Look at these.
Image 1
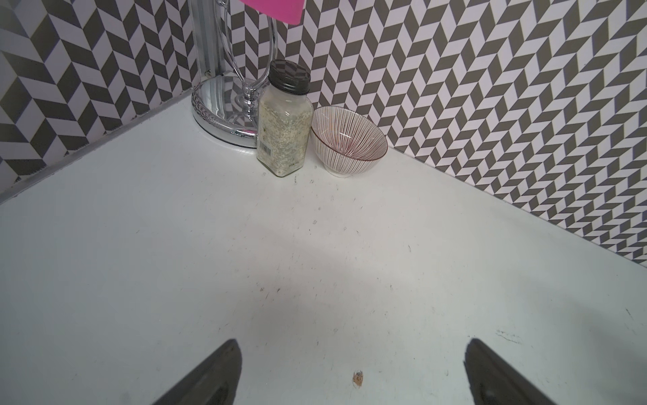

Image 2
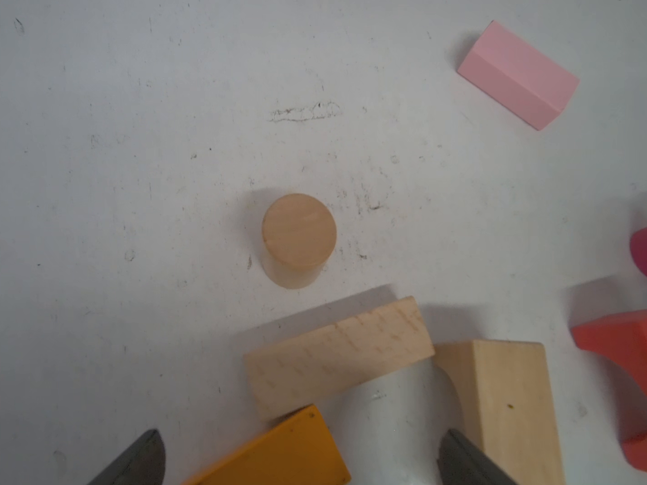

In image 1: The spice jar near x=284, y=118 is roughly 60 mm across.
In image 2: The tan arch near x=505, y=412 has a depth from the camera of 107 mm.
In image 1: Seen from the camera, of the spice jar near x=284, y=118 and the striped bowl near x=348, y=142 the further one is the striped bowl.
